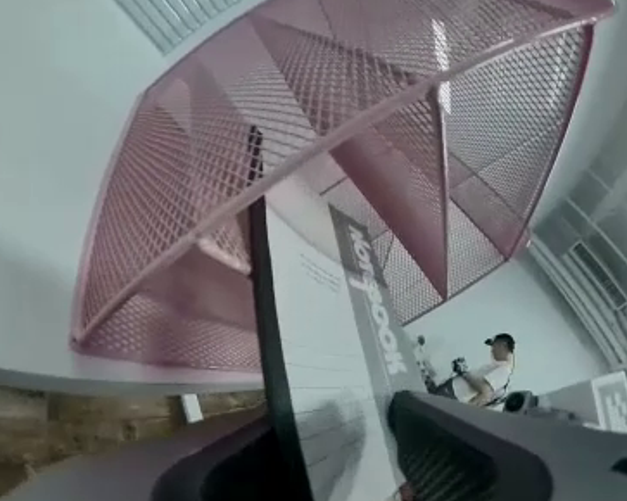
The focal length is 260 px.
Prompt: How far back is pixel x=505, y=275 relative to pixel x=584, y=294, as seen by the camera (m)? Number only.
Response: 0.73

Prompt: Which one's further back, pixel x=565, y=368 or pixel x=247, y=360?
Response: pixel x=565, y=368

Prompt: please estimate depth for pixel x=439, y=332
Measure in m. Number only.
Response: 2.65

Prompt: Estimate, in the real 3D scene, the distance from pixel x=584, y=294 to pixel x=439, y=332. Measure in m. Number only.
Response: 1.72

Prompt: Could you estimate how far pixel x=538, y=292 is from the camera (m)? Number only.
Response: 2.42

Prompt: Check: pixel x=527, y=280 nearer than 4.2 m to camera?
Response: Yes

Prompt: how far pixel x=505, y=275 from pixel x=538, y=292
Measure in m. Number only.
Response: 0.46

